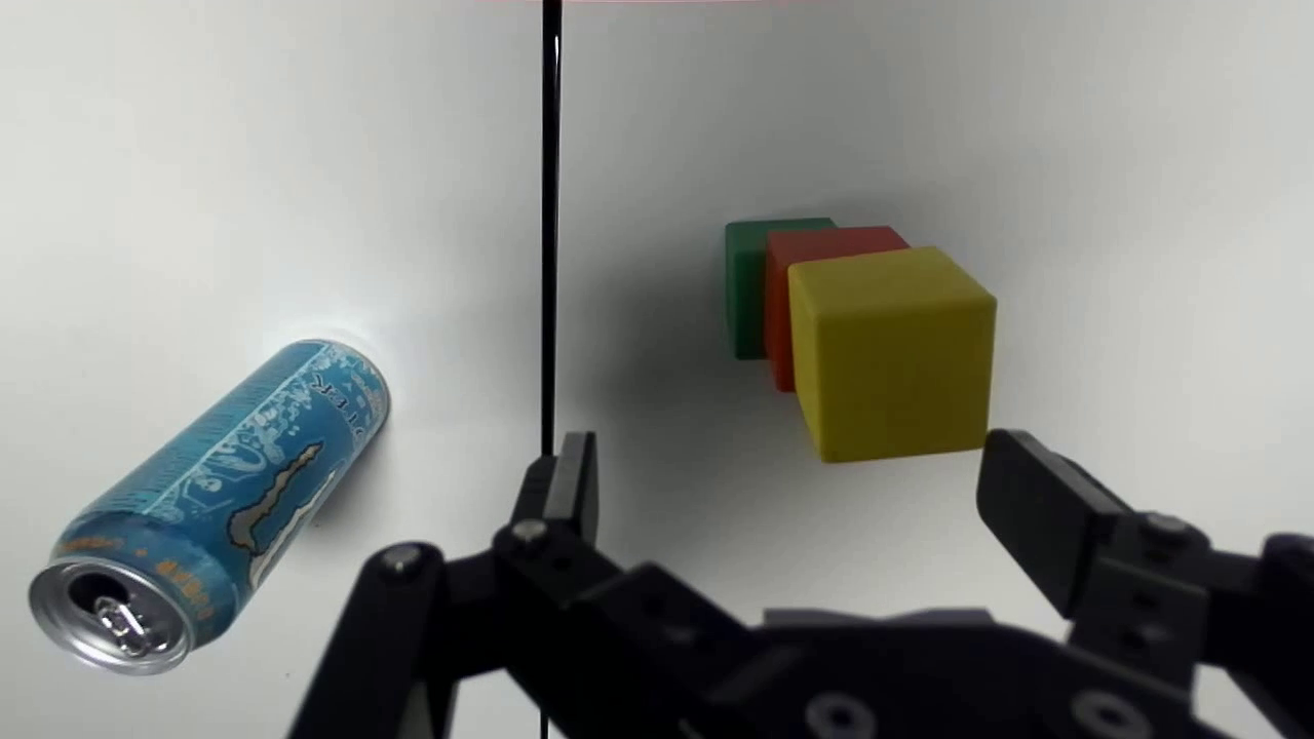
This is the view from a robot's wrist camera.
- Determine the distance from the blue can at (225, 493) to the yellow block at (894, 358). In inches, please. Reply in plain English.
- Around 9.5 inches, point to point.
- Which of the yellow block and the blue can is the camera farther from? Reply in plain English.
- It's the blue can.
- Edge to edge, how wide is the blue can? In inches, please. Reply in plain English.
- 2.5 inches wide.
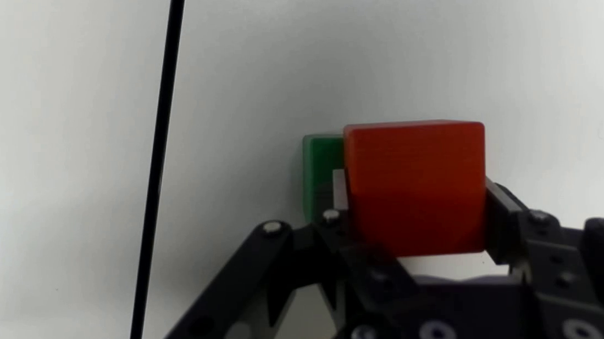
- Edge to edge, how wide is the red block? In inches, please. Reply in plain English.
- 2.1 inches wide.
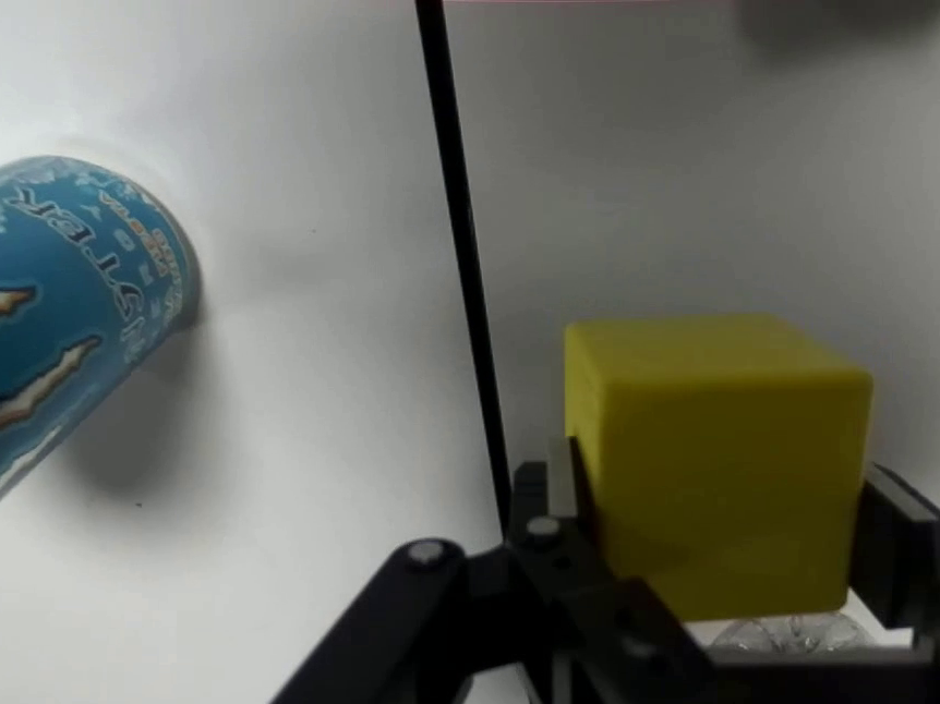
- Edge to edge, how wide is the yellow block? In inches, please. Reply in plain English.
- 2.1 inches wide.
